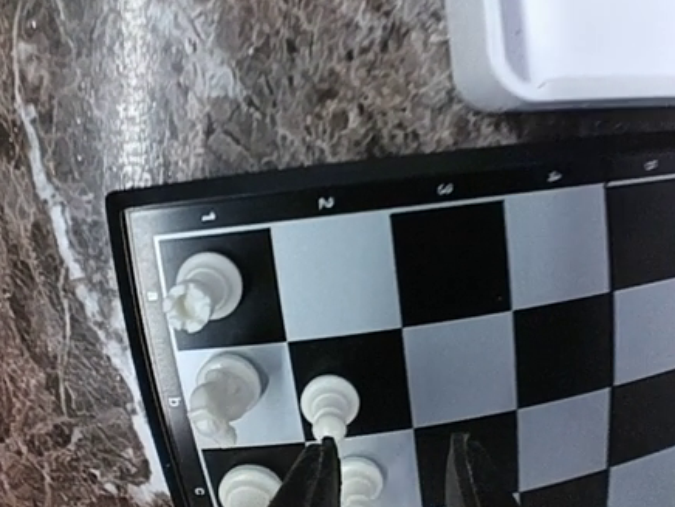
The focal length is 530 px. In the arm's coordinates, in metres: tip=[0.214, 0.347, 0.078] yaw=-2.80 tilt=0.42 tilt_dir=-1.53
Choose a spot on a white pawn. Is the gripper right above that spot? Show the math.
White pawn: at (328, 403)
Spot straight below the gripper: (371, 376)
Gap right in the image ~ -0.012 m
Gap up in the image ~ -0.006 m
Image right, in the arm's axes = (cos(yaw), sin(yaw)) = (cos(-2.80), sin(-2.80)) = (-0.942, -0.335)
Image up, in the arm's axes = (-sin(yaw), cos(yaw)) = (0.335, -0.942)
Move = gap right * image right + gap up * image up = -0.012 * (-0.942, -0.335) + (-0.006) * (0.335, -0.942) = (0.009, 0.010) m
Goal = tip + move = (0.214, 0.347) + (0.009, 0.010) = (0.223, 0.357) m
Length of the move = sqrt(0.009**2 + 0.010**2) = 0.013 m
Lined up (within 0.02 m)? 0.013 < 0.02, so yes
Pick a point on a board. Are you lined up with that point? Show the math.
Board: at (624, 310)
Spot straight below the gripper: (371, 376)
Gap right in the image ~ 0.077 m
Gap up in the image ~ 0.014 m
Image right, in the arm's axes = (cos(yaw), sin(yaw)) = (cos(-2.80), sin(-2.80)) = (-0.942, -0.335)
Image up, in the arm's axes = (-sin(yaw), cos(yaw)) = (0.335, -0.942)
Move = gap right * image right + gap up * image up = 0.077 * (-0.942, -0.335) + 0.014 * (0.335, -0.942) = (-0.068, -0.039) m
Goal = tip + move = (0.214, 0.347) + (-0.068, -0.039) = (0.146, 0.308) m
Length of the move = sqrt((-0.068)**2 + (-0.039)**2) = 0.078 m
Lined up (within 0.02 m)? 0.078 >= 0.02, so no
